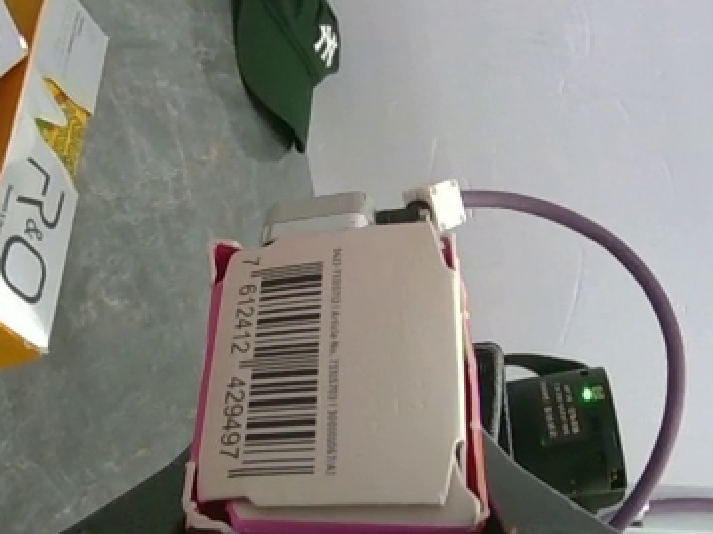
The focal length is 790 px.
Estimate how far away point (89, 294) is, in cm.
42.2
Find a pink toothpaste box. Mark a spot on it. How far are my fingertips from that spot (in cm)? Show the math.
Where the fingertips would meet: at (345, 415), depth ≈ 14.9 cm
Pink toothpaste box: at (336, 508), depth ≈ 8.8 cm
Ahead = object depth - fingertip depth = 8.8 - 14.9 = -6.1 cm
Right of the fingertips ≈ 0.0 cm
Down from the fingertips ≈ 0.3 cm
Total distance = sqrt(ahead^2 + right^2 + down^2) = sqrt((-6.1)^2 + 0.0^2 + 0.3^2) = 6.1 cm
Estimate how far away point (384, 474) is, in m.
0.089
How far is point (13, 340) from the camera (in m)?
0.303
